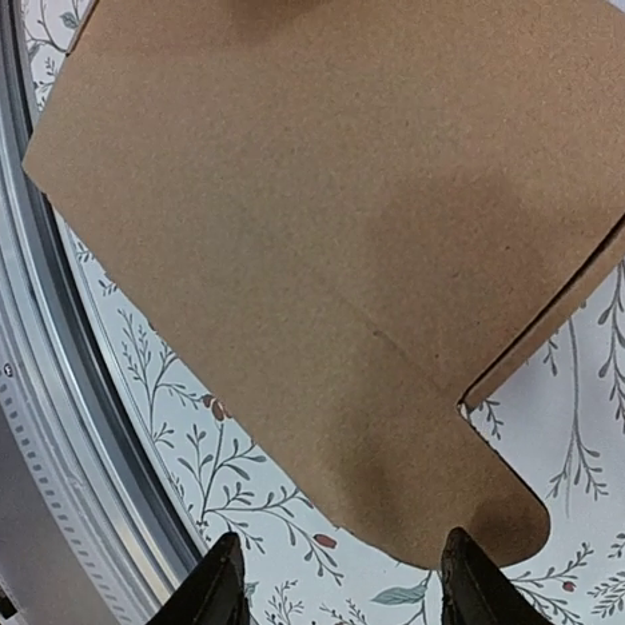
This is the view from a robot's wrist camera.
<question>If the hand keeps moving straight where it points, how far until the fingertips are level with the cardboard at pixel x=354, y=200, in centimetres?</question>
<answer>4.1</answer>
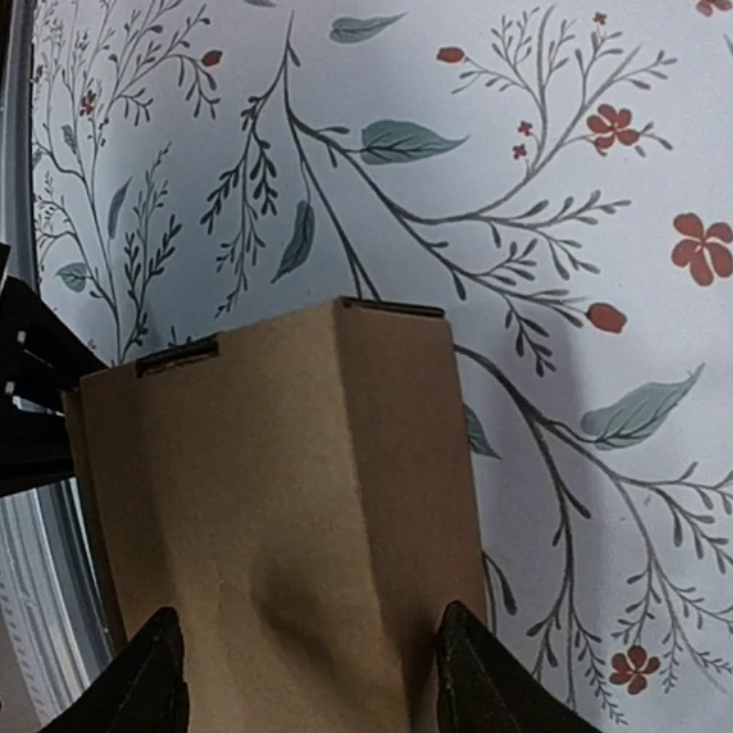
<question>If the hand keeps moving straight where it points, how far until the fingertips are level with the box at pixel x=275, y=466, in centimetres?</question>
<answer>1.6</answer>
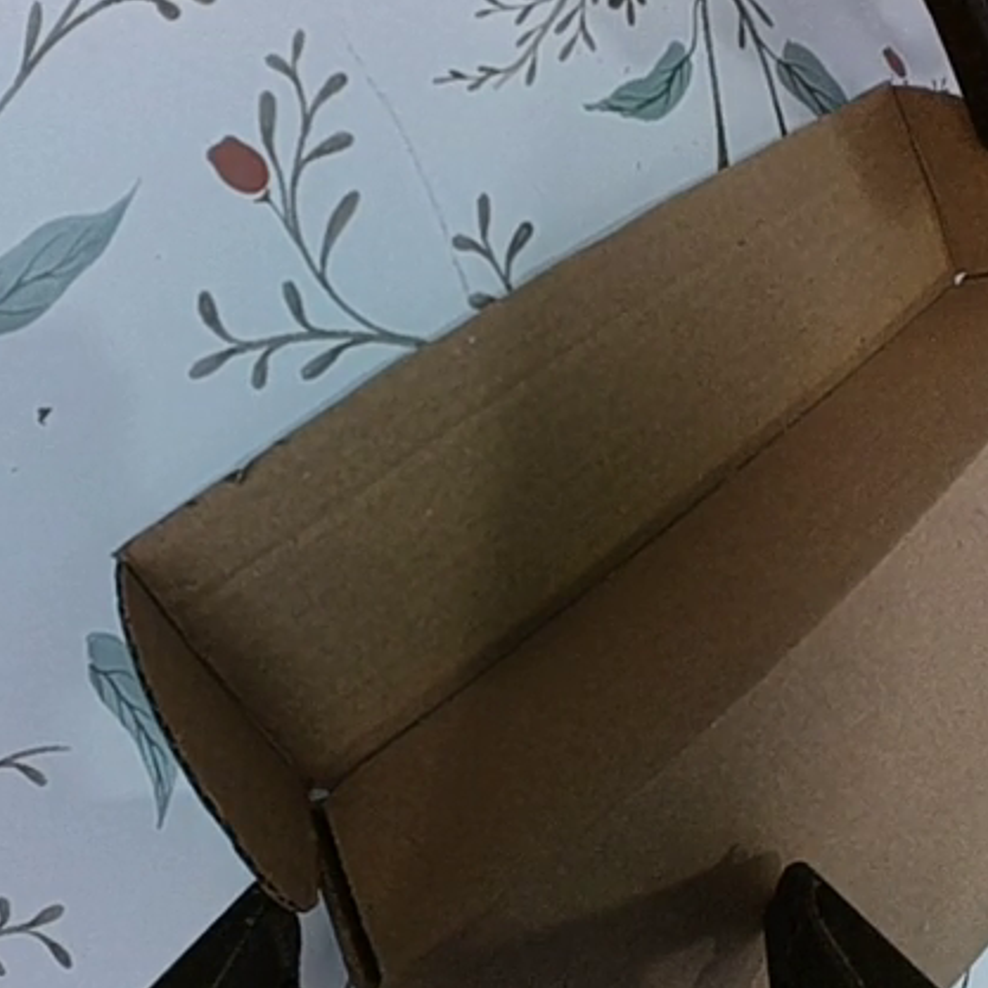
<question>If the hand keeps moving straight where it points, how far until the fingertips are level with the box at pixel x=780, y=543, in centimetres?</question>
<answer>3.6</answer>
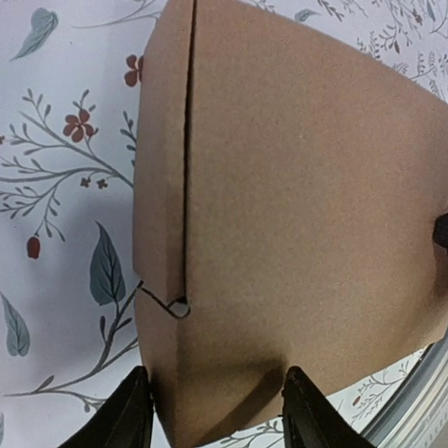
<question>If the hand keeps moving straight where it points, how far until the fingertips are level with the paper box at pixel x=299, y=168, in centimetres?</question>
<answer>2.8</answer>
